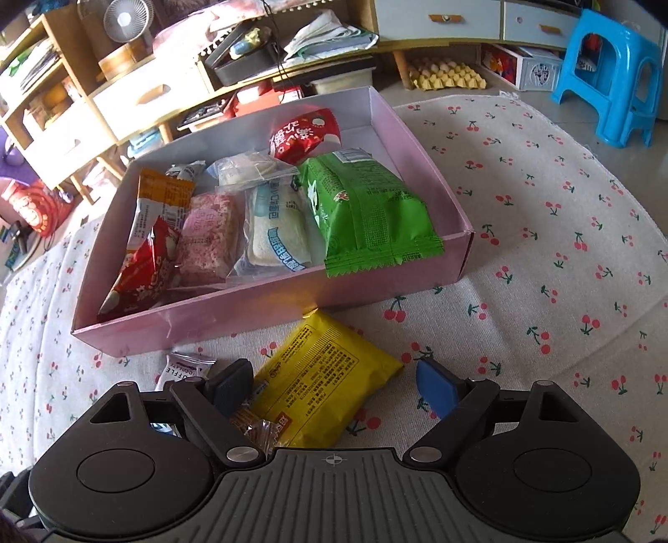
How far does the camera sit from point (317, 60)? No need to be exact. Spell it out.
Answer: Seventy-five centimetres.
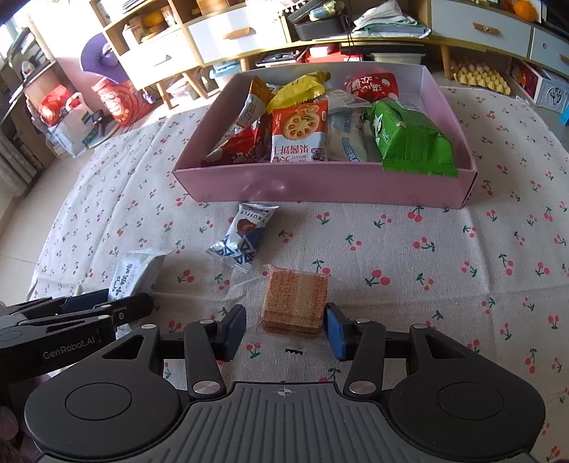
How far does the camera sit from point (124, 83)? No need to be exact. Spell it out.
Answer: One hundred one centimetres.
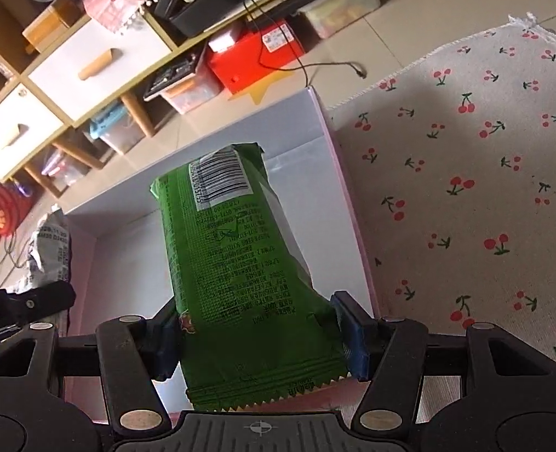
How far does the camera sit from point (247, 445)? No need to be exact. Spell it out.
Answer: Five centimetres.
